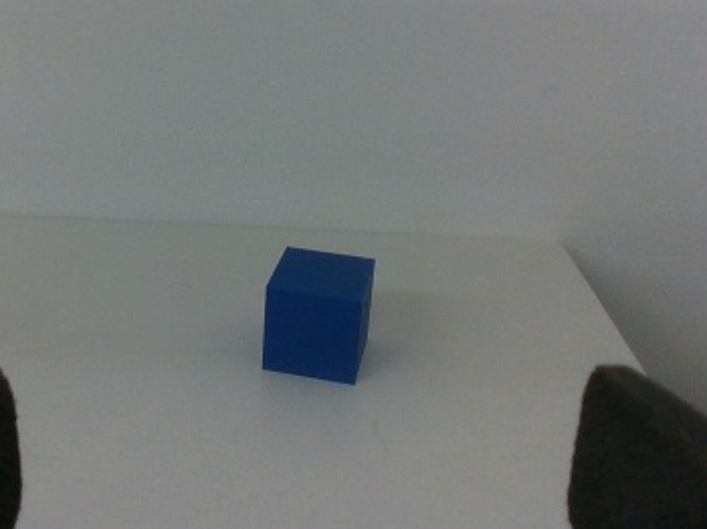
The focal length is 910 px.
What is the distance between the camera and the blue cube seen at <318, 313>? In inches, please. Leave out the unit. 18.1
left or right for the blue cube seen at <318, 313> right
